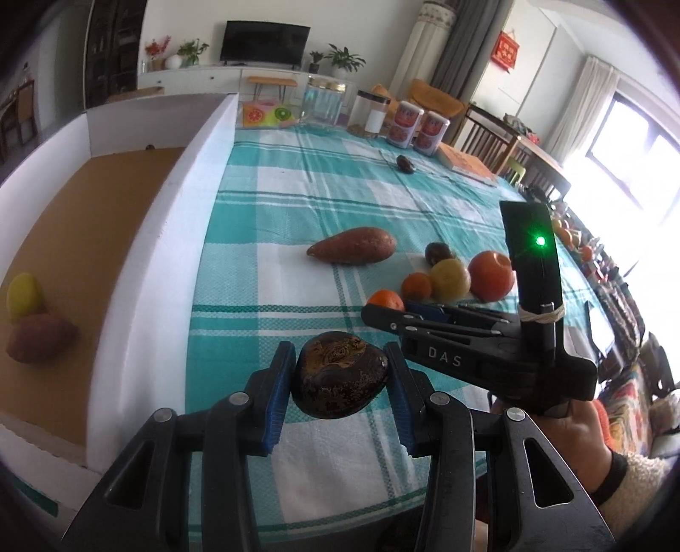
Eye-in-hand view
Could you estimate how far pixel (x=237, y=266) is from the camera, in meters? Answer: 0.238 m
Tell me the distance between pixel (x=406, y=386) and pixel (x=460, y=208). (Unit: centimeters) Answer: 47.5 cm
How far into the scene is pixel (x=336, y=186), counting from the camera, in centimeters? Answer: 37.8 cm
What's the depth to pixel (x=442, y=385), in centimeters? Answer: 21.4 cm
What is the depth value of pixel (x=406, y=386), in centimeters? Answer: 8.5 cm
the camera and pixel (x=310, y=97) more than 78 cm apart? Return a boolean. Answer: false
